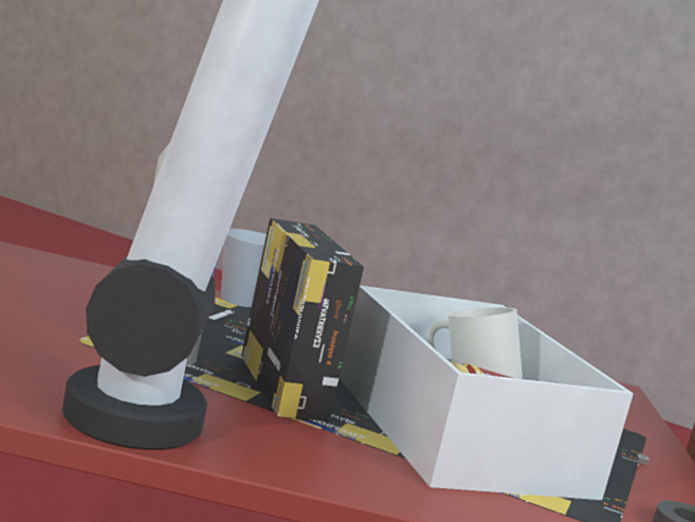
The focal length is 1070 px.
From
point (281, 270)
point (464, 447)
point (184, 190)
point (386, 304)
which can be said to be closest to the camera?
point (184, 190)

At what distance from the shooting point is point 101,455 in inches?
38.92

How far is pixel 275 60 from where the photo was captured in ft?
3.145

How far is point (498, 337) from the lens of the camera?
1210 millimetres

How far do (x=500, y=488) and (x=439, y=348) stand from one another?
30.2cm

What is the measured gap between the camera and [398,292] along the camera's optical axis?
4.370 feet

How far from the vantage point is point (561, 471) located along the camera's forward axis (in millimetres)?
1114

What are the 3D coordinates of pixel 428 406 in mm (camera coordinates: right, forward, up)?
(83, 1095, -147)

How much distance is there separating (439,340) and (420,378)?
250 mm

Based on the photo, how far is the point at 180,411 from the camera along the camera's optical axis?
102.3 centimetres

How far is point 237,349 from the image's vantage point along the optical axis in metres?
1.358

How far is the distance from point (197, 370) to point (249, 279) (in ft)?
1.039

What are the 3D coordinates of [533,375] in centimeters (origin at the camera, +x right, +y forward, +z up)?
(22.1, 128.8, -13.6)

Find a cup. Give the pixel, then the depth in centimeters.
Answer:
[241, 266], 154.2 centimeters

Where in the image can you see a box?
[300,319]

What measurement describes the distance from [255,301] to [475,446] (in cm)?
36.2

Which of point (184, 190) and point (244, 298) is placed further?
point (244, 298)

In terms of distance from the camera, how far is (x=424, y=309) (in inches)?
53.14

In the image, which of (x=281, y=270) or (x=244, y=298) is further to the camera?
(x=244, y=298)

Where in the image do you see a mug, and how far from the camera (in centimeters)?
(483, 339), 120.9 centimeters
